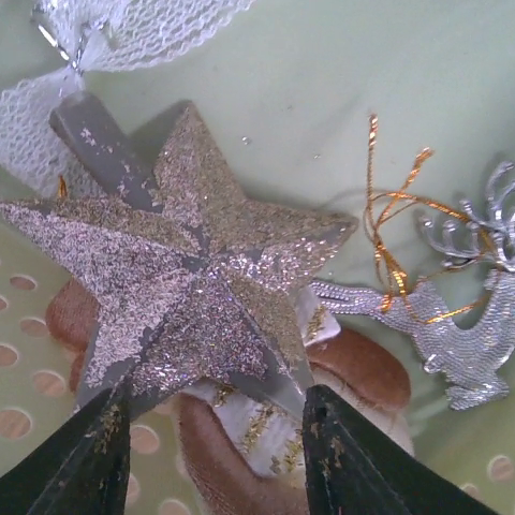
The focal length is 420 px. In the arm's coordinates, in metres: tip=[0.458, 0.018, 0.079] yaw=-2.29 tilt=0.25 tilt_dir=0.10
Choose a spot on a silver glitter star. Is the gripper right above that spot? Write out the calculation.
Silver glitter star: at (191, 281)
Where the gripper would land: (225, 383)
Gap right in the picture ~ -0.008 m
Gap up in the picture ~ 0.026 m
Picture right, in the arm's axes = (cos(yaw), sin(yaw)) = (cos(-2.29), sin(-2.29)) = (-0.659, -0.752)
Picture up, in the arm's axes = (-sin(yaw), cos(yaw)) = (0.752, -0.659)
Move = gap right * picture right + gap up * picture up = -0.008 * (-0.659, -0.752) + 0.026 * (0.752, -0.659) = (0.025, -0.011) m
New position = tip + move = (0.458, 0.018) + (0.025, -0.011) = (0.483, 0.007) m
Length of the move = sqrt(0.025**2 + (-0.011)**2) = 0.027 m
Lined up (within 0.02 m)? 0.027 >= 0.02, so no
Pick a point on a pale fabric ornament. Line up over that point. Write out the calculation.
Pale fabric ornament: at (97, 34)
Where the gripper would land: (225, 383)
Gap right in the picture ~ -0.044 m
Gap up in the picture ~ 0.091 m
Picture right, in the arm's axes = (cos(yaw), sin(yaw)) = (cos(-2.29), sin(-2.29)) = (-0.659, -0.752)
Picture up, in the arm's axes = (-sin(yaw), cos(yaw)) = (0.752, -0.659)
Move = gap right * picture right + gap up * picture up = -0.044 * (-0.659, -0.752) + 0.091 * (0.752, -0.659) = (0.097, -0.027) m
New position = tip + move = (0.458, 0.018) + (0.097, -0.027) = (0.555, -0.009) m
Length of the move = sqrt(0.097**2 + (-0.027)**2) = 0.101 m
Lined up already (within 0.02 m)? 0.101 >= 0.02, so no
